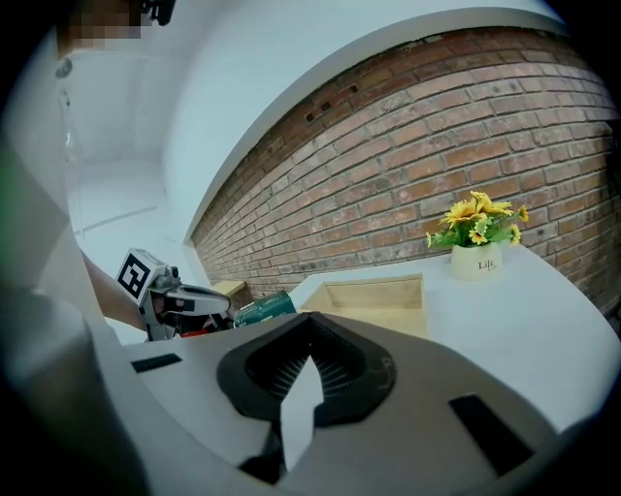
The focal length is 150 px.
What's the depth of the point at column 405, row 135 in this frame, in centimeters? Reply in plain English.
The estimated depth of the point at column 405, row 135 from the camera is 33.4 cm.
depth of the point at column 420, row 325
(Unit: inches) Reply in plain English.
From the lens, the point at column 420, row 325 is about 5.9 in away.
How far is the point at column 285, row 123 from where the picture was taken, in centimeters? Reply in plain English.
From the viewpoint of this photo, the point at column 285, row 123 is 52.4 cm away.
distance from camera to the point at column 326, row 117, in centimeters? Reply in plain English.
From the viewpoint of this photo, the point at column 326, row 117 is 43.5 cm away.
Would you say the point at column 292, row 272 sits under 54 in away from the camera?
Yes.
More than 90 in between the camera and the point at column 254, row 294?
No.
